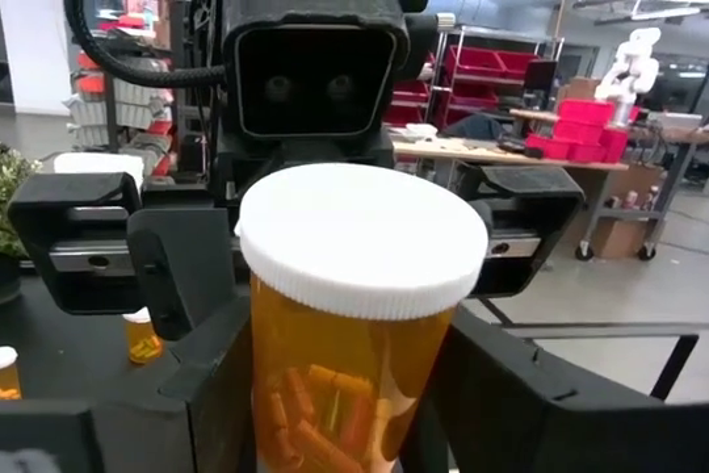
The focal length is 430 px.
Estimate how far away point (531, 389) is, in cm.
6.2
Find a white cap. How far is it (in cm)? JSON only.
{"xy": [363, 241], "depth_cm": 7.3}
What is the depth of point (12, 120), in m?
4.14
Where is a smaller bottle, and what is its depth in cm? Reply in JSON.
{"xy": [0, 356], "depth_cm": 40.3}
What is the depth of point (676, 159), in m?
3.15
